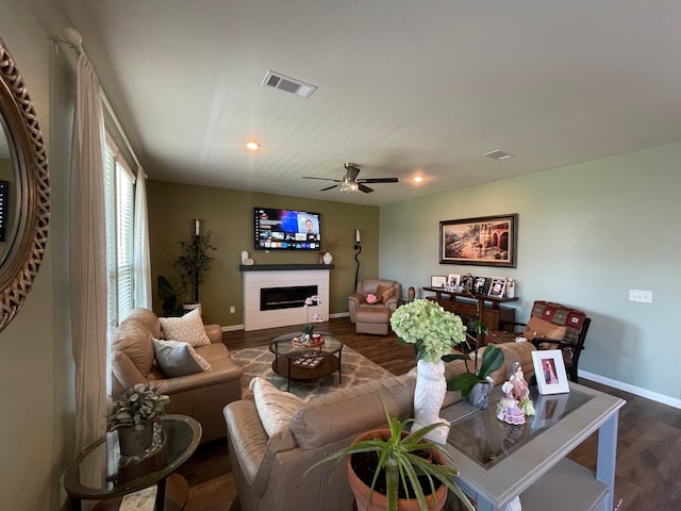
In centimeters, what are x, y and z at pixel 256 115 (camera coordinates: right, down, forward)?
(-72, -121, 250)

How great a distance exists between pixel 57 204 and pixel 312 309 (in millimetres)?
5042

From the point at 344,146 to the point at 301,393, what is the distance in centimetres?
272

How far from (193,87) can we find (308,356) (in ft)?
9.12

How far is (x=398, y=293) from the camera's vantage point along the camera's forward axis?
5.99 meters

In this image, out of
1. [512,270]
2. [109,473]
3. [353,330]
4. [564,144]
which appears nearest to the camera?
[109,473]

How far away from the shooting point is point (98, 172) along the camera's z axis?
59.5 inches

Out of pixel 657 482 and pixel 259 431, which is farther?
pixel 657 482

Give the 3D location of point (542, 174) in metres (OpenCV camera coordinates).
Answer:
(2.84, -1.15, 4.06)

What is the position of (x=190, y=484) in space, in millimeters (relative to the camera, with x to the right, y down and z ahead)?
(-1001, 1535, 1934)

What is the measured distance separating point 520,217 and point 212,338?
462cm

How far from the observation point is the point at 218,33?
156 cm

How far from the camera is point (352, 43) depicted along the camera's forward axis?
63.5 inches

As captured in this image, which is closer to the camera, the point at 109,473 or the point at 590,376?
the point at 109,473

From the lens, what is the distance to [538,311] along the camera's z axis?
12.3 ft

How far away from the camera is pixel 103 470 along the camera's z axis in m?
1.33

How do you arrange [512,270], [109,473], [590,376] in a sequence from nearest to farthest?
[109,473] < [590,376] < [512,270]

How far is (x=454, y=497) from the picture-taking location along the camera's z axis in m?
1.32

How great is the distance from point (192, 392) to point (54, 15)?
7.58 ft

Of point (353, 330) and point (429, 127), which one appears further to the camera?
point (353, 330)

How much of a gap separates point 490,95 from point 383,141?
1101mm

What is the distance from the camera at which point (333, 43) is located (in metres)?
1.62

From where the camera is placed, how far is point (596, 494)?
1475 mm
